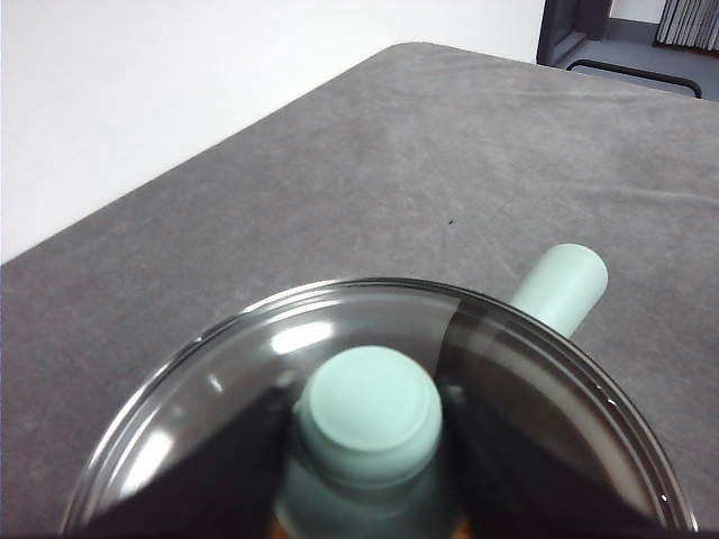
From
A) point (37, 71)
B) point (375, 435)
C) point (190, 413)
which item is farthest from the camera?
point (37, 71)

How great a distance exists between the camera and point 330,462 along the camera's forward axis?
0.332ft

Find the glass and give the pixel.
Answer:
(226, 383)

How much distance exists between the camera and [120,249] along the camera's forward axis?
1.430ft

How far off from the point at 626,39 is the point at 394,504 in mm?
3333

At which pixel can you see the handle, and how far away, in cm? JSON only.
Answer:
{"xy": [562, 286], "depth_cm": 22.2}

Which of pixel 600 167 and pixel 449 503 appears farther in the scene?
pixel 600 167

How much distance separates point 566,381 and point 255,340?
0.351ft

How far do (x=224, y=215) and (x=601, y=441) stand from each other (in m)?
0.387

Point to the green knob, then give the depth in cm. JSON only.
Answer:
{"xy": [373, 410], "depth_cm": 10.4}

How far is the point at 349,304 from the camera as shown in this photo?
192 millimetres

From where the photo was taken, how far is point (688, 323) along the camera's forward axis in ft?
1.170

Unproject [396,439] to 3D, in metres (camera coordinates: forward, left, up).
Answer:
(0.100, -0.006, -0.033)

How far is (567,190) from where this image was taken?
478 mm

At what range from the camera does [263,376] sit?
18.2 centimetres

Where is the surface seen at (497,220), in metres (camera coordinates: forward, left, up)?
(0.449, -0.114, 0.044)

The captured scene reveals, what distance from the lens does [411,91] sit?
2.112 ft

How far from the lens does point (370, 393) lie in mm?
107

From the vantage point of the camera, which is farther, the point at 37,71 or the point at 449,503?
the point at 37,71

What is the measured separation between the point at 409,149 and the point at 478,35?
561 millimetres
